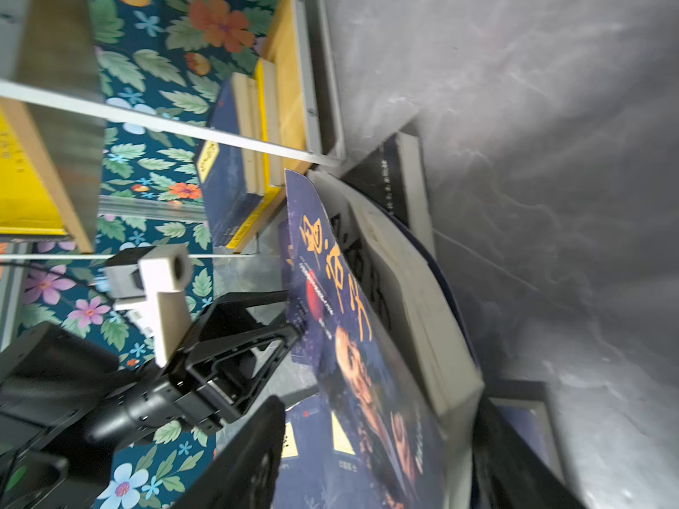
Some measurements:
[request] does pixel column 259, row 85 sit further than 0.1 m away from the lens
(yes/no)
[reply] Yes
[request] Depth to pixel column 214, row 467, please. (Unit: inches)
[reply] 2.7
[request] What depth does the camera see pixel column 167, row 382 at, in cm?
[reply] 23.7
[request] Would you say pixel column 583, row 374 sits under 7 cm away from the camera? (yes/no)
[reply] No
